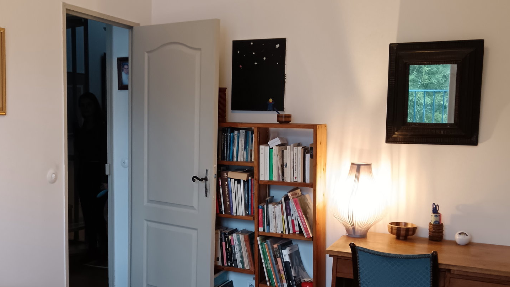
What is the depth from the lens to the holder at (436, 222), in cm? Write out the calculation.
Edges: (435, 203), (435, 241)
Actual span across the line of sight ≈ 22.5 cm
Span in pixels = 241 − 203 = 38 px
Focal length ≈ 590 px
Distance from the camera = focal length × actual span ÷ span in pixels = 590 × 22.5 ÷ 38 = 349.3 cm
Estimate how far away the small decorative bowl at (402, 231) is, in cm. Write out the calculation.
Edges: (387, 228), (416, 229)
Actual span across the line of sight ≈ 17.4 cm
Span in pixels = √((416 − 387)² + (229 − 228)²) = 29 px
Distance from the camera = focal length × actual span ÷ span in pixels = 590 × 17.4 ÷ 29 = 354.0 cm
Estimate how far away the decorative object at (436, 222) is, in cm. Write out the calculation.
Edges: (436, 204), (435, 241)
Actual span across the line of sight ≈ 22.2 cm
Span in pixels = √((436 − 435)² + (241 − 204)²) = 37 px
Distance from the camera = focal length × actual span ÷ span in pixels = 590 × 22.2 ÷ 37 = 354.0 cm
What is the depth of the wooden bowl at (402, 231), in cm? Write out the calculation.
Edges: (387, 227), (417, 228)
Actual span across the line of sight ≈ 17.8 cm
Span in pixels = √((417 − 387)² + (228 − 227)²) = 30 px
Distance from the camera = focal length × actual span ÷ span in pixels = 590 × 17.8 ÷ 30 = 350.1 cm
